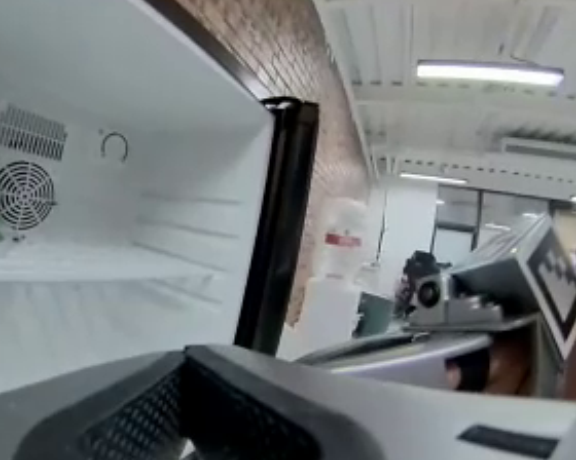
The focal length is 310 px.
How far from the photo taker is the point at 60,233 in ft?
1.020

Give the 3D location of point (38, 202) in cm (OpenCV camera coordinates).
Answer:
(-27.8, -2.7, 27.3)

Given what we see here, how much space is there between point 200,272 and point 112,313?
7.04 inches

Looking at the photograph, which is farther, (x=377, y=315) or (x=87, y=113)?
(x=377, y=315)

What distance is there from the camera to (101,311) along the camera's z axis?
39.9 centimetres

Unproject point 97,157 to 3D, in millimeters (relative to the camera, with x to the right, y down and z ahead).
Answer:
(-245, -96, 347)

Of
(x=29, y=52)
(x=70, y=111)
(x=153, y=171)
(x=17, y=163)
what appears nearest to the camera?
(x=29, y=52)

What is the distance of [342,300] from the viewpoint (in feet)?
5.939

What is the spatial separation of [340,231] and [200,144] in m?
1.455

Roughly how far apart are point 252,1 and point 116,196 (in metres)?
0.964

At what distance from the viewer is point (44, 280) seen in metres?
0.167

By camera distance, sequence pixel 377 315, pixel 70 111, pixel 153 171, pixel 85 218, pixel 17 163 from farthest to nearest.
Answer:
pixel 377 315 → pixel 153 171 → pixel 85 218 → pixel 70 111 → pixel 17 163

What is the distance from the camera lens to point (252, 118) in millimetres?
345

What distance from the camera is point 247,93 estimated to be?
0.300 m

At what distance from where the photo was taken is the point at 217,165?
0.374 meters

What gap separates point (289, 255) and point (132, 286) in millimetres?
223

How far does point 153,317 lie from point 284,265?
18.9cm

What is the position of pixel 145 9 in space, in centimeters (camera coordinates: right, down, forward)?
(-8.3, -14.4, 15.5)

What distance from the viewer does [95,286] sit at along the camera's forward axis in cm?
38.6

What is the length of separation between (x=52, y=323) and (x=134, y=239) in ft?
0.548

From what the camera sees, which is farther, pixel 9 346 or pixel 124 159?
pixel 124 159

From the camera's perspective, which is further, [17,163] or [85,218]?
[85,218]

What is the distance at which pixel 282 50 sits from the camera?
49.79 inches
